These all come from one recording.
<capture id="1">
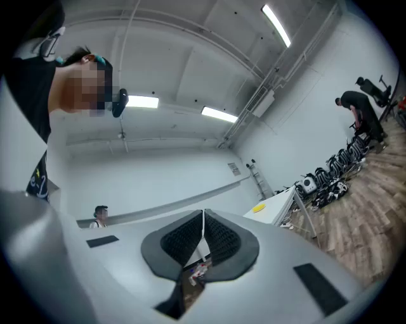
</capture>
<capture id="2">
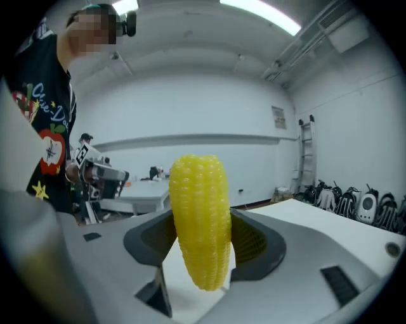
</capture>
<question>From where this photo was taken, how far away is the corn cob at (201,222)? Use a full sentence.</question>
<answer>Seen from the camera, the corn cob at (201,222) lies at a depth of 0.07 meters.</answer>
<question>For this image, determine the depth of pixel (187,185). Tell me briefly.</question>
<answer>The camera's distance to pixel (187,185) comes out to 0.07 meters.</answer>
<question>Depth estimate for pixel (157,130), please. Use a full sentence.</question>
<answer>From the look of it, pixel (157,130) is 1.52 meters from the camera.</answer>
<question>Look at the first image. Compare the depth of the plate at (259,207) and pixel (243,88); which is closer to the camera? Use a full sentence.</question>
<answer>Comparing the plate at (259,207) and pixel (243,88), the smaller distance from the camera belongs to the plate at (259,207).</answer>
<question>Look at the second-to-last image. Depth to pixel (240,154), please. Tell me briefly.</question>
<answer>Pixel (240,154) is at a depth of 4.04 meters.</answer>
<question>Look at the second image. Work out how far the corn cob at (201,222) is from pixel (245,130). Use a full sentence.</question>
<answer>A string stretched from the corn cob at (201,222) to pixel (245,130) would measure 1.92 meters.</answer>
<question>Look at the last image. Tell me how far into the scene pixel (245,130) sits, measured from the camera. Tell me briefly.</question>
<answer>Pixel (245,130) appears at a camera distance of 1.69 meters.</answer>
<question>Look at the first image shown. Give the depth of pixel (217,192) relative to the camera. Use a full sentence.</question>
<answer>From the look of it, pixel (217,192) is 2.73 meters from the camera.</answer>
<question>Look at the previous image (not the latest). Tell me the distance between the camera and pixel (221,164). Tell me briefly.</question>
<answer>The camera sees pixel (221,164) at a depth of 3.41 meters.</answer>
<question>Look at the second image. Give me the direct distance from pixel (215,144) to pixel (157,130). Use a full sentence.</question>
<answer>The direct distance between pixel (215,144) and pixel (157,130) works out to 1.05 meters.</answer>
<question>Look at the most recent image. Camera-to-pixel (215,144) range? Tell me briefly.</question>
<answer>The z-distance from the camera to pixel (215,144) is 1.72 meters.</answer>
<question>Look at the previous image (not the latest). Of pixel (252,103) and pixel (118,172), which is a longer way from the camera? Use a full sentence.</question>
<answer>Of pixel (252,103) and pixel (118,172), the one with the larger depth is pixel (252,103).</answer>
